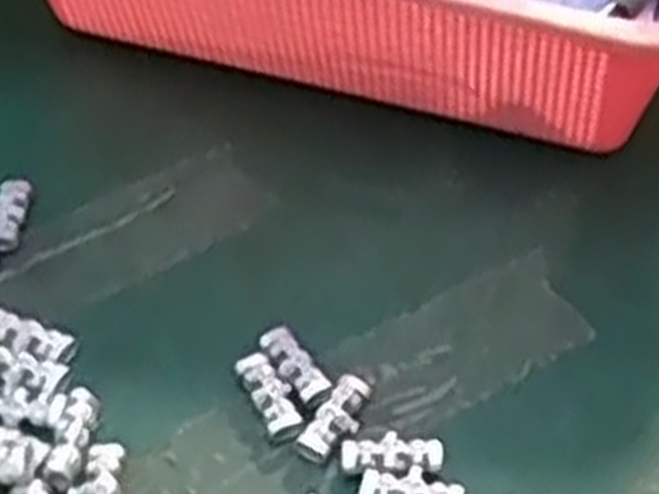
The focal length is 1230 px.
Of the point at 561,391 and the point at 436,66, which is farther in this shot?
the point at 436,66

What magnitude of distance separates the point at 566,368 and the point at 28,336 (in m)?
0.173

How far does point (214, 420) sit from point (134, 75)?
17.7 cm

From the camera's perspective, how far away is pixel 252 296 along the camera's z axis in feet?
1.382

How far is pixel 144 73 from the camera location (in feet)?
1.665

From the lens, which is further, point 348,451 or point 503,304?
point 503,304

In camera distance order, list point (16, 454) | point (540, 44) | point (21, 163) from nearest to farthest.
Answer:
point (16, 454) → point (540, 44) → point (21, 163)

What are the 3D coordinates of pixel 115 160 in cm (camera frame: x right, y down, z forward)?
(-8.0, -3.3, 47.2)

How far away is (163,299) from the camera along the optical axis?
42.2cm

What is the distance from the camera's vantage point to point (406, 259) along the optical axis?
431 mm

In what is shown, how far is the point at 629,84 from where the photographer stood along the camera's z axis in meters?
0.424

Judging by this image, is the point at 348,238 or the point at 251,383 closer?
the point at 251,383

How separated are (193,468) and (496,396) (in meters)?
0.097

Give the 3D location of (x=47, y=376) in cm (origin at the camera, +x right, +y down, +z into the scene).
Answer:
(-8.6, 4.0, 39.2)

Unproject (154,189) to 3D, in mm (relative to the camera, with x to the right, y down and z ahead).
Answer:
(-64, -21, 461)

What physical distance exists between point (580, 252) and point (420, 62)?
9.2 centimetres

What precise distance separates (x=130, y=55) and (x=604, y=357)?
0.233 meters

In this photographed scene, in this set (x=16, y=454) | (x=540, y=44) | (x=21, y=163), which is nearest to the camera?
(x=16, y=454)

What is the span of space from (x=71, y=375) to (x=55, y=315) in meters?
0.025

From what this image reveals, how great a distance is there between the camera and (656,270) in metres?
0.429

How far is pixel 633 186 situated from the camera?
45.4 cm

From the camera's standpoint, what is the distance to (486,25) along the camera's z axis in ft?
1.341

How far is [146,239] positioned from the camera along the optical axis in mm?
442
